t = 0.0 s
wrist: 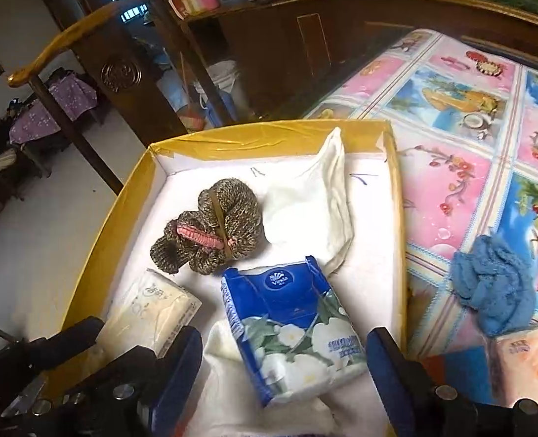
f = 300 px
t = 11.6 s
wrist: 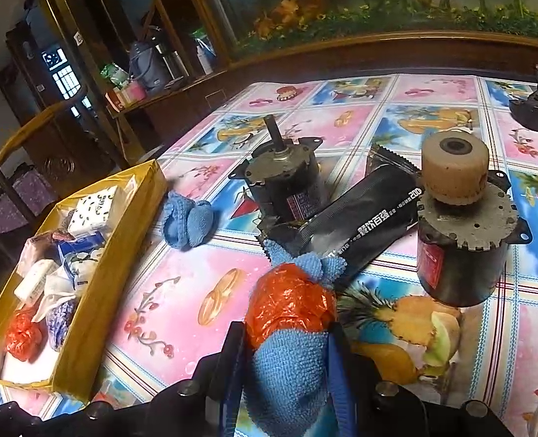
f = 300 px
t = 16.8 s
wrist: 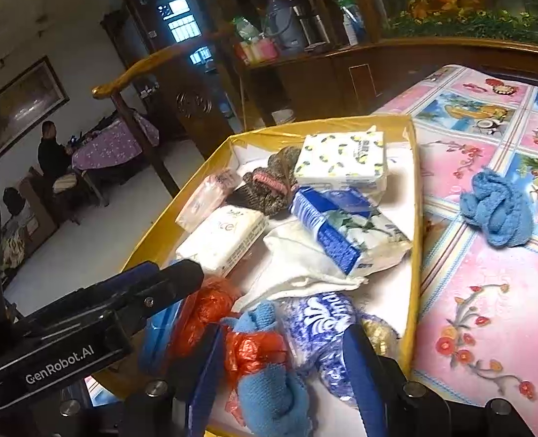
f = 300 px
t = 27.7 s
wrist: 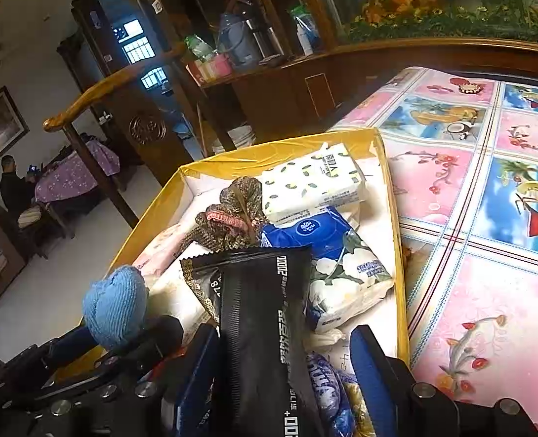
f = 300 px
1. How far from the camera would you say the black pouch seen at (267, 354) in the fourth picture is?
around 11.1 centimetres
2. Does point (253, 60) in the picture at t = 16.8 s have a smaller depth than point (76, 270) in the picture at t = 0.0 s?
nope
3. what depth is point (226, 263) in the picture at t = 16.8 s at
around 22.3 centimetres
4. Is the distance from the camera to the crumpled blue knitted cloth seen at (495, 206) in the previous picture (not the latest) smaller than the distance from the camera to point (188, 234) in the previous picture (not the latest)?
yep
